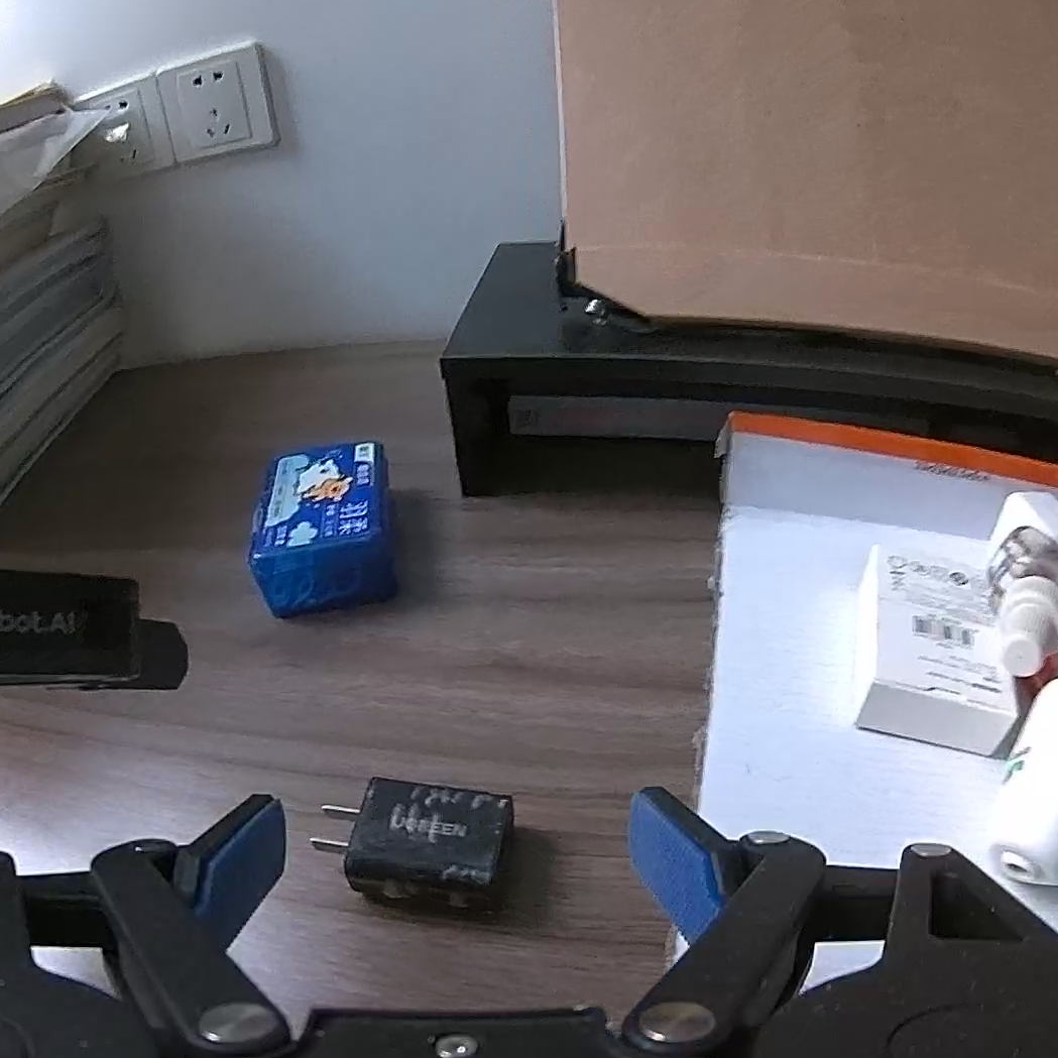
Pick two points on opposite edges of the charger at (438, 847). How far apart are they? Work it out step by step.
Real size ≈ 4.6 cm
Edges: (349, 836), (505, 856)
Apparent size = √((505 - 349)² + (856 - 836)²) = 157 px
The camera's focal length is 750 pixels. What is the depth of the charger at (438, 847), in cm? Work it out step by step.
Depth = focal length · real size / apparent size = 750 · 4.6 / 157 = 22.0 cm
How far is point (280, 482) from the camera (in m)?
0.35
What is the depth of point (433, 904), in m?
0.22
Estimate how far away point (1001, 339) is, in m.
0.27
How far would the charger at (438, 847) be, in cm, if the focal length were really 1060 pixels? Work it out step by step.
Depth = focal length · real size / apparent size = 1060 · 4.6 / 157 = 31.1 cm
